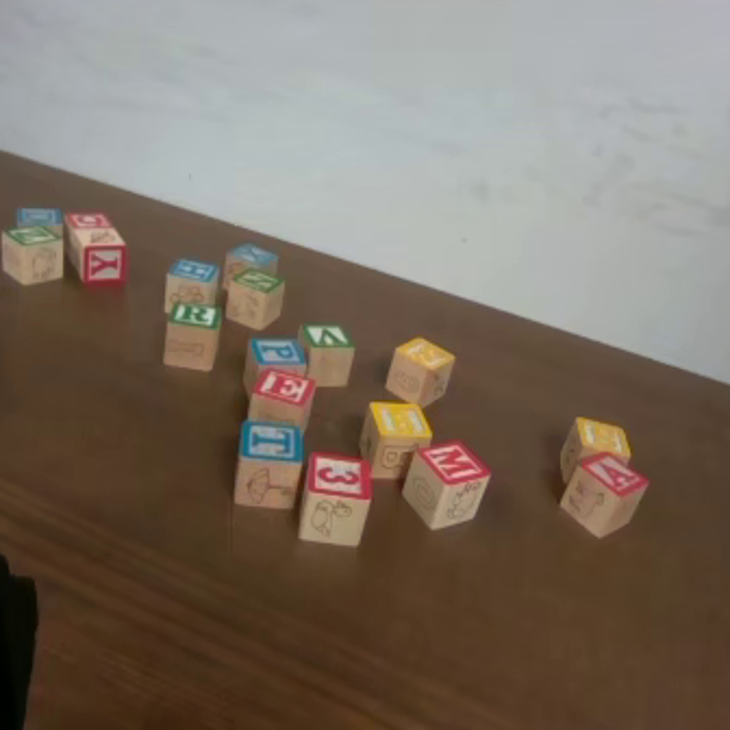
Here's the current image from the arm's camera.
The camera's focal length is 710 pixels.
Operator: From the block @ x=337, y=489, is the blue-faced cube @ x=192, y=277 down or up in the frame?
A) up
B) down
Robot: A
Operator: Is the block @ x=337, y=489 slimmer than 5 cm?
A) Yes
B) No
Robot: A
Operator: Which way, right or left, should the blue-faced cube @ x=192, y=277 be shifted to be centred horizontally in the image?
A) left
B) right
Robot: B
Operator: To bring the blue-faced cube @ x=192, y=277 to the block @ x=337, y=489, is the motion to the right or to the left in the image?
A) left
B) right
Robot: B
Operator: Does sliding the block @ x=337, y=489 across to the blue-faced cube @ x=192, y=277 bring it closer to the camera or take it farther from the camera?
A) closer
B) farther
Robot: B
